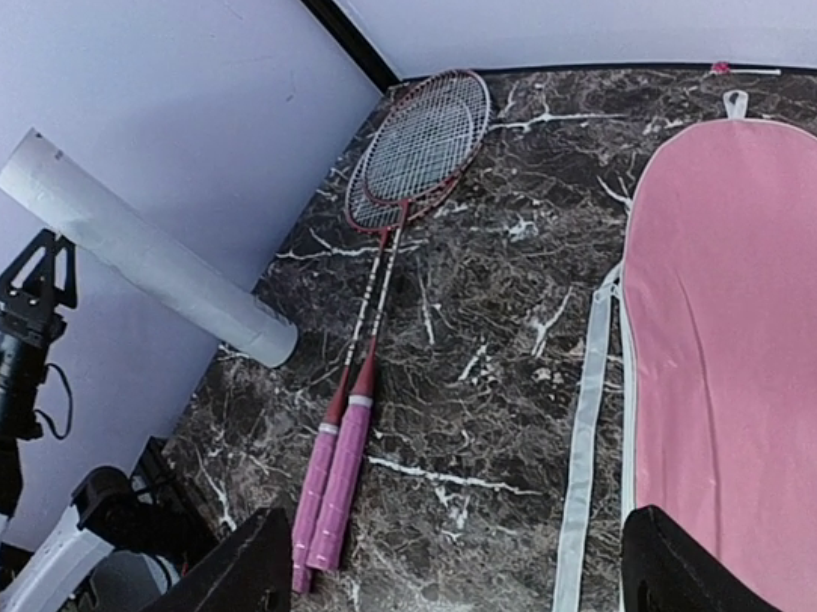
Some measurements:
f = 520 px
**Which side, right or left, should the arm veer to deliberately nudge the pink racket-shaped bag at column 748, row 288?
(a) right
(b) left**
a

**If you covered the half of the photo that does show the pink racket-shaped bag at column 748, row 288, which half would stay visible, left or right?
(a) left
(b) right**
a

